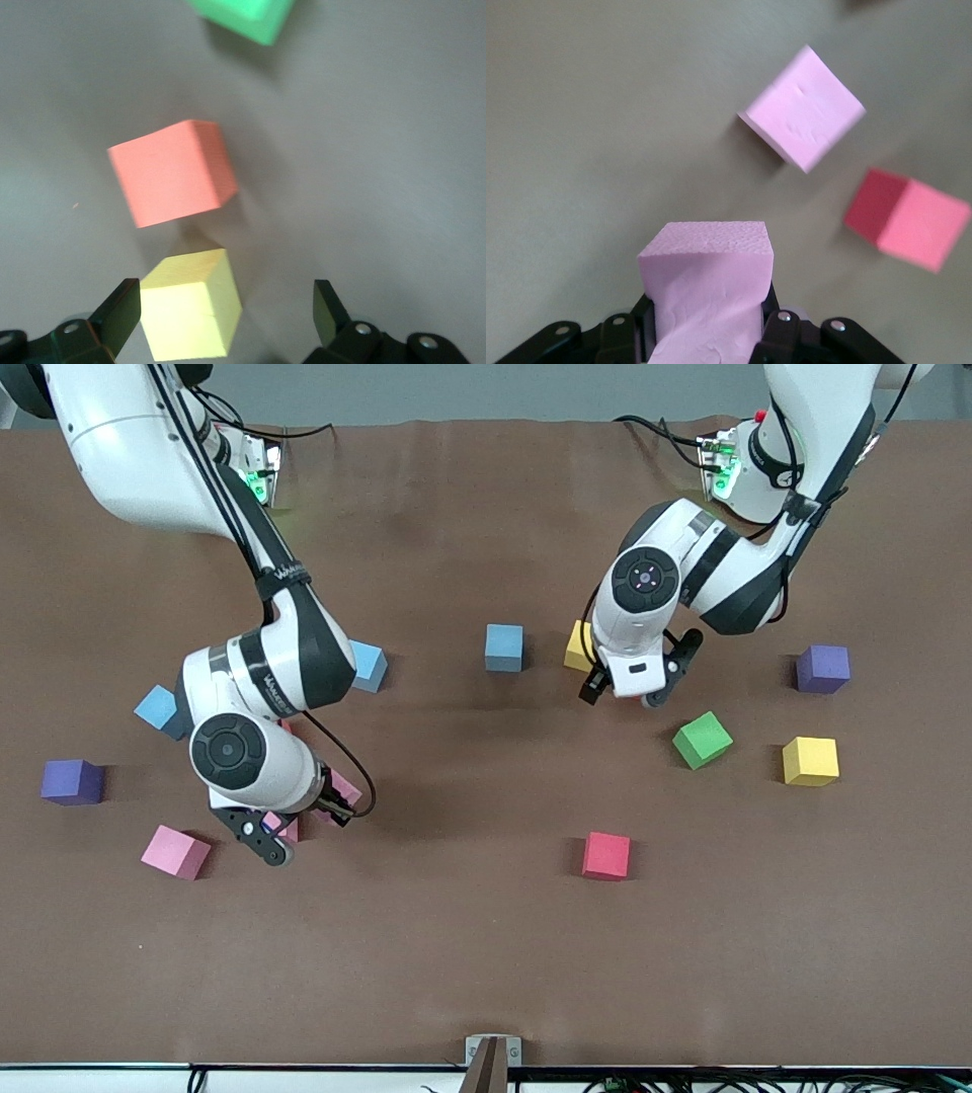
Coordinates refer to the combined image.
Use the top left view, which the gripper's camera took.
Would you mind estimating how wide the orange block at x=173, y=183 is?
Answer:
82 mm.
